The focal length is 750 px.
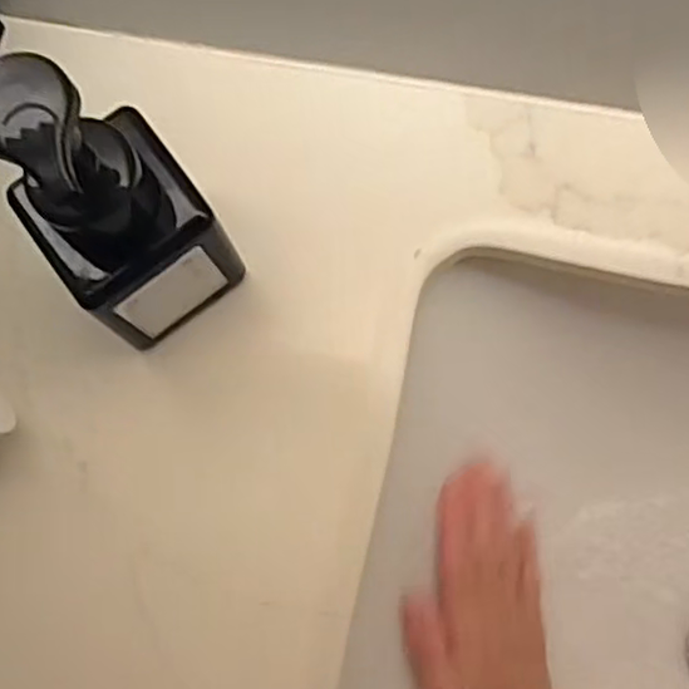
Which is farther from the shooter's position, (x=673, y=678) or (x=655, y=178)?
(x=673, y=678)

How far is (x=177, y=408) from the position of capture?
1.187 ft

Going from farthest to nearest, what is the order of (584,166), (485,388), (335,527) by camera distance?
(485,388) > (584,166) > (335,527)

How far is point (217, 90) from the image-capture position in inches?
16.02

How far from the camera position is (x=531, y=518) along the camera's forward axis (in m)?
0.441

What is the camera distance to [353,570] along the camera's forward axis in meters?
0.336

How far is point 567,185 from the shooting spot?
37.6 cm

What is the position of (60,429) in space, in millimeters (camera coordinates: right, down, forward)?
(-136, 43, 362)

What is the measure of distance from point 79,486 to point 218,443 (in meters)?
0.068

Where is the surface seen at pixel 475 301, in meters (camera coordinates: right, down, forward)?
(0.070, -0.021, 0.405)

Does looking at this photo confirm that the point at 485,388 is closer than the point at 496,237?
No

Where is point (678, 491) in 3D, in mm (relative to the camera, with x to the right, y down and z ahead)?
(209, 92, 452)

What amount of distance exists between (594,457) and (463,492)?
0.095 metres

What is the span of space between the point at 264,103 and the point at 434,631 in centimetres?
28.9

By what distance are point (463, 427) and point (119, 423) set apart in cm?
18.9

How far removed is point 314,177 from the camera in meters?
0.391

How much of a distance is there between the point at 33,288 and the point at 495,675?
314mm

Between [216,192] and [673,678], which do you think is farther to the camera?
[673,678]

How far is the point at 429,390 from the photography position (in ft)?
1.353

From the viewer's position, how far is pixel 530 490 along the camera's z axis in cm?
44.4

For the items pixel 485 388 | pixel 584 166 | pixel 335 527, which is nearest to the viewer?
pixel 335 527

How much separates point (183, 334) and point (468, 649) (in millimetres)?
223

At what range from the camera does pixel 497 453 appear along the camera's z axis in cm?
43.6
